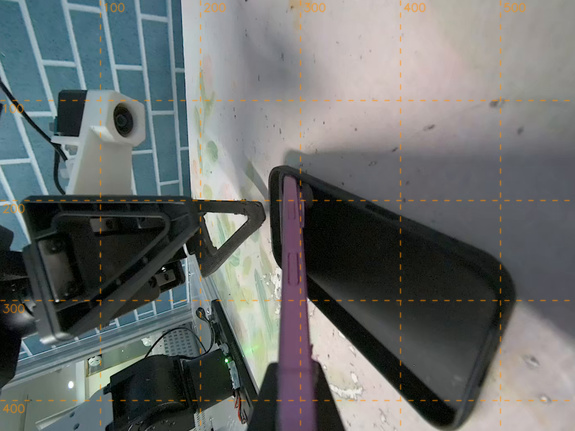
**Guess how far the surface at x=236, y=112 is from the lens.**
About 264mm.

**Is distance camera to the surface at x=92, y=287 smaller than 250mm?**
Yes.

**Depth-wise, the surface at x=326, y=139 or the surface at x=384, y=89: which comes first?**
The surface at x=384, y=89.

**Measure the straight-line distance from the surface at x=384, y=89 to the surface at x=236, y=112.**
About 175mm.

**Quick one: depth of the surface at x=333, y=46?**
About 141mm.

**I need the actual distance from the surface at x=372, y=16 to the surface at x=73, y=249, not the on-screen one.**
About 160mm.

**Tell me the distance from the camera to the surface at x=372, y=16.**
About 118mm.

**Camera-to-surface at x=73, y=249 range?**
About 126mm.

